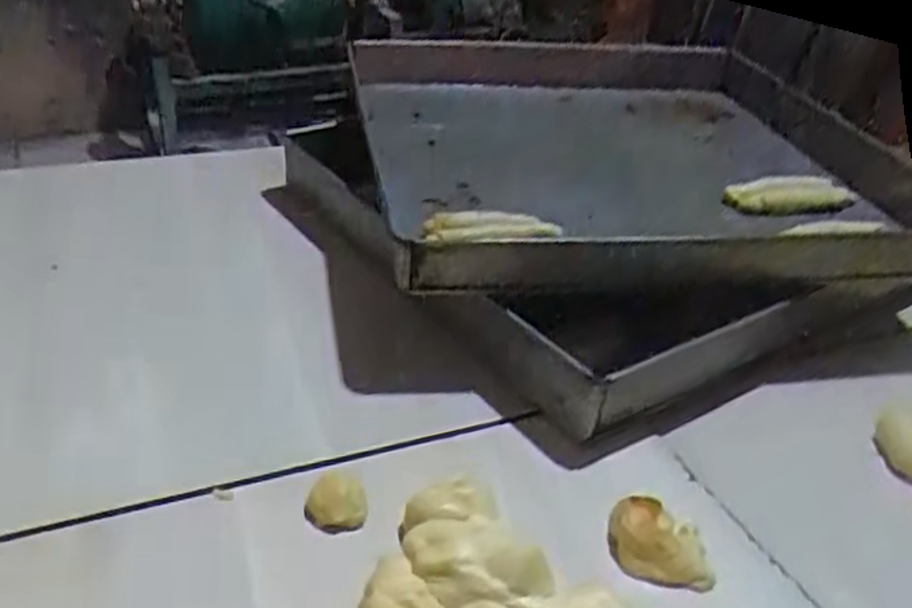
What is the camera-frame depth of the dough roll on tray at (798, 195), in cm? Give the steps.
Opposite edges: (722, 196), (857, 196)
True span parallel to the image plane ≈ 12.0 cm
Apparent span = 857 - 722 = 135 px
Focal length ≈ 830 px
Depth = focal length * true span / apparent span = 830 * 12.0 / 135 = 73.8 cm
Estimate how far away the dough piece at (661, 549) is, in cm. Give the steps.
Opposite edges: (610, 511), (712, 588)
True span parallel to the image plane ≈ 7.4 cm
Apparent span = sqrt((712 - 610)^2 + (588 - 511)^2) = 128 px
Depth = focal length * true span / apparent span = 830 * 7.4 / 128 = 48.0 cm
